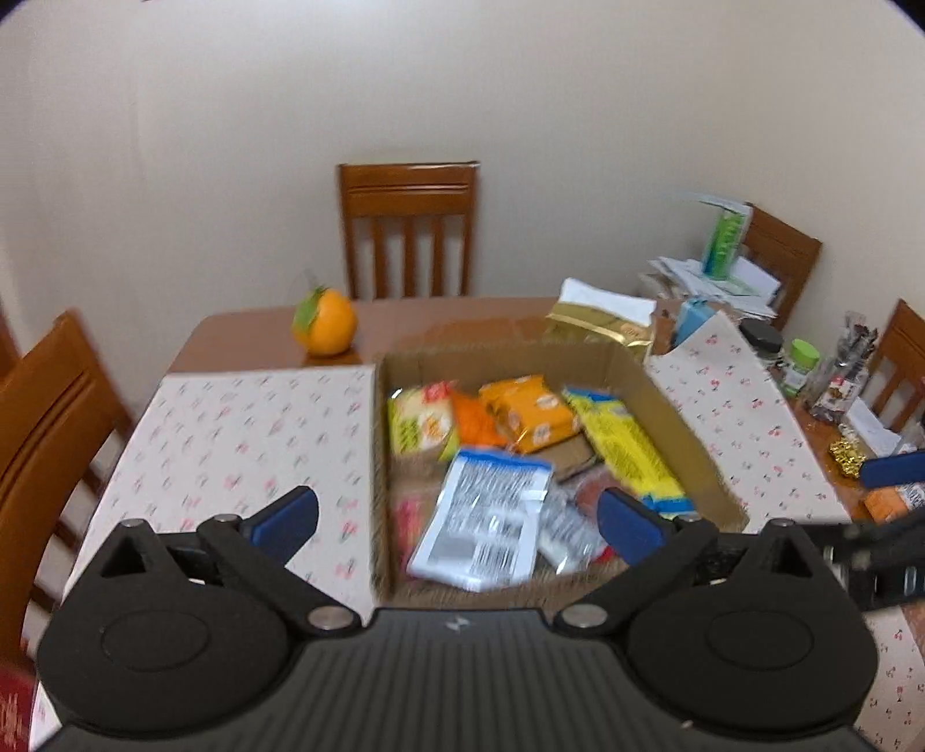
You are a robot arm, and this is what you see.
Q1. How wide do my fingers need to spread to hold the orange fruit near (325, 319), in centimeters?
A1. 7.7

